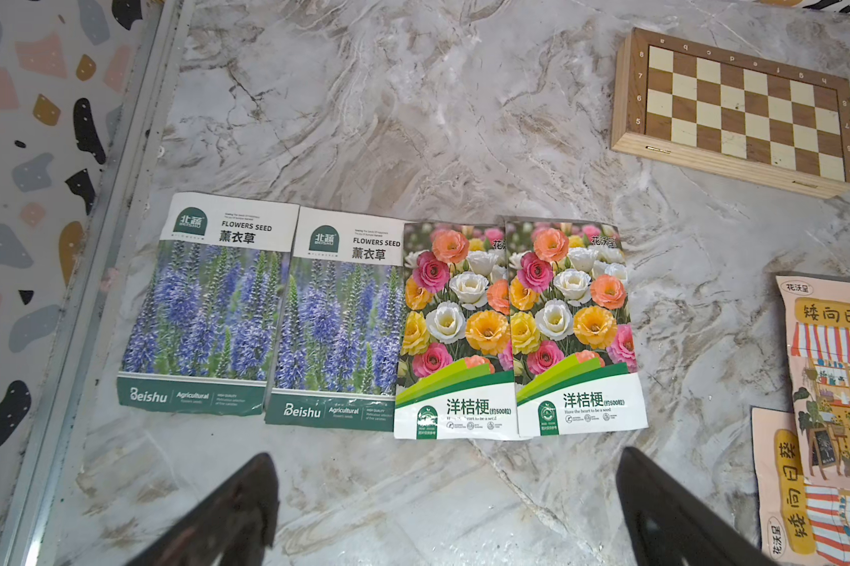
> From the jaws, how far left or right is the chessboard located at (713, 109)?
right by 26.5cm
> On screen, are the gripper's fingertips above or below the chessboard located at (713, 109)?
below
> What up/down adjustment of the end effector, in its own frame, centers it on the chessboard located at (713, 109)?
up by 7.3cm
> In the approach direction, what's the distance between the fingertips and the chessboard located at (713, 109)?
approx. 31.3cm
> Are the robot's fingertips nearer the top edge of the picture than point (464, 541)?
yes
